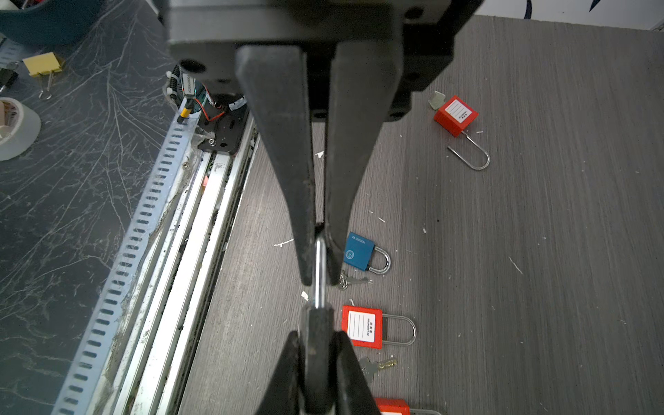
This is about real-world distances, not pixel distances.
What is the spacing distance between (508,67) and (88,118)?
27.57 inches

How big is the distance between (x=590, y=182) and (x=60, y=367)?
2.361ft

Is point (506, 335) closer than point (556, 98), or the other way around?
point (506, 335)

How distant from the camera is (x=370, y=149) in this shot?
0.249 ft

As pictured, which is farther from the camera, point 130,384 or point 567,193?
point 567,193

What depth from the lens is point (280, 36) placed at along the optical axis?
0.064 metres

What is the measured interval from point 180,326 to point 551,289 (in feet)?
1.519

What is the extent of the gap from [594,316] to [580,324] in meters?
0.021

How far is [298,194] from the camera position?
81 mm

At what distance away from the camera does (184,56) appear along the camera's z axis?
71 mm

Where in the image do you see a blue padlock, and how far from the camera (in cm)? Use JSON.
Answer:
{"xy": [358, 251], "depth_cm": 29.3}

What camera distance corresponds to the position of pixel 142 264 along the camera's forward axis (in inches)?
12.00

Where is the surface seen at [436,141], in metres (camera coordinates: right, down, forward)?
(0.181, -0.097, 0.355)

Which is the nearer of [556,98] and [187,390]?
[187,390]

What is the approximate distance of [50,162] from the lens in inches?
13.96

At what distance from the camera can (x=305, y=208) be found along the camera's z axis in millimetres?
83

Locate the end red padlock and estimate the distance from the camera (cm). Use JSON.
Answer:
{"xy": [455, 114], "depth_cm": 34.4}

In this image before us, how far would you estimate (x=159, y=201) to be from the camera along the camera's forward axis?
13.07 inches

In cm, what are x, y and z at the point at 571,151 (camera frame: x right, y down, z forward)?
(37.3, -7.9, 34.3)
